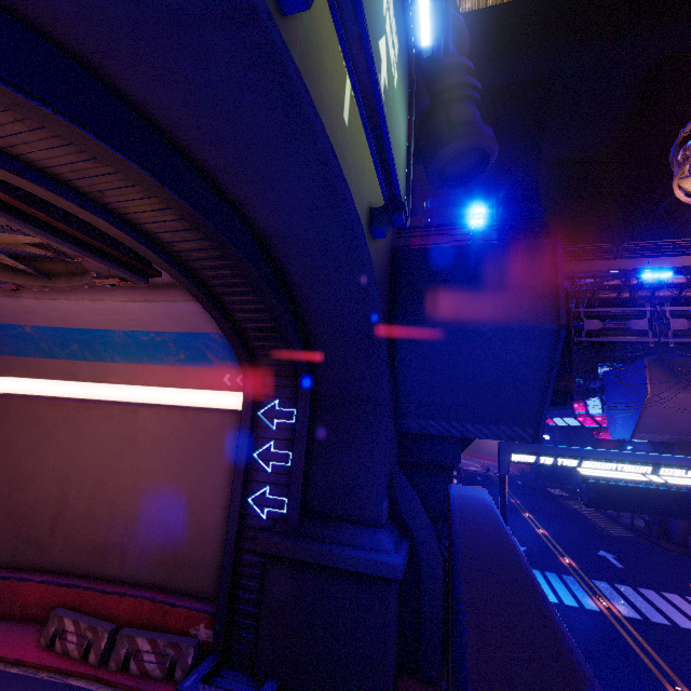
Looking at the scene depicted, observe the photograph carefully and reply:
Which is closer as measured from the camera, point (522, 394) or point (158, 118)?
point (158, 118)

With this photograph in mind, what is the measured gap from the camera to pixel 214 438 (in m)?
13.0

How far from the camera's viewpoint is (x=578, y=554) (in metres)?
22.8

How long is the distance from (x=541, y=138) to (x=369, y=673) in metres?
81.0

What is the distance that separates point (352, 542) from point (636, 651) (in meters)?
12.5

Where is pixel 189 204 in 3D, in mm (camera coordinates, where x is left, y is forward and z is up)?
(2746, 6082, 2480)

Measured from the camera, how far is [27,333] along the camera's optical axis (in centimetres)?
1334

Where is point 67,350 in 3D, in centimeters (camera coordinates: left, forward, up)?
(1098, 1365, -19)

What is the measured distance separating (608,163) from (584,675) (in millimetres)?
101841

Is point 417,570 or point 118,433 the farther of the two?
point 118,433

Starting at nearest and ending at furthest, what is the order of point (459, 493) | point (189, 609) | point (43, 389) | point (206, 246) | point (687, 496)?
1. point (459, 493)
2. point (206, 246)
3. point (687, 496)
4. point (189, 609)
5. point (43, 389)

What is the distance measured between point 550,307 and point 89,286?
13.1m

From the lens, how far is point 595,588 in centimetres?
1795

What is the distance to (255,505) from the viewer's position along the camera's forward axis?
1148 centimetres

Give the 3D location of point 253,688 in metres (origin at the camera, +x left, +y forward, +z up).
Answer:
(2.61, 9.77, -9.69)

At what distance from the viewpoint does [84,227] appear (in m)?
7.45

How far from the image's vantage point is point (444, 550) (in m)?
12.6

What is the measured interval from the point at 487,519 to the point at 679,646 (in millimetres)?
20211

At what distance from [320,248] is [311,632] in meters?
10.6

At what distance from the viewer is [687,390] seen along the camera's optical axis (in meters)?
24.9

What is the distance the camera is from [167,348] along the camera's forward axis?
13.0 meters

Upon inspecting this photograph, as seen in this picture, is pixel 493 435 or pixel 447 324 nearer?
pixel 447 324

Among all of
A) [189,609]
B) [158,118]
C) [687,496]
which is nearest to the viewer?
[158,118]
